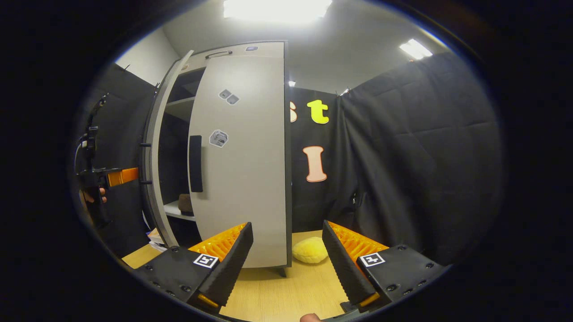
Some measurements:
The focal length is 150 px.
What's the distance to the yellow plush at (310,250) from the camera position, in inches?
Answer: 20 in
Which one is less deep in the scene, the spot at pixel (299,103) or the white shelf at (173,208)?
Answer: The white shelf at (173,208)
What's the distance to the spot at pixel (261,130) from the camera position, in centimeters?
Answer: 34 cm
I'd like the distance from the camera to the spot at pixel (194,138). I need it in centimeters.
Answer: 25 cm
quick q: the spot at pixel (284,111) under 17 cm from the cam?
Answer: No
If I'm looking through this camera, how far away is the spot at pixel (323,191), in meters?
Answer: 1.17 m
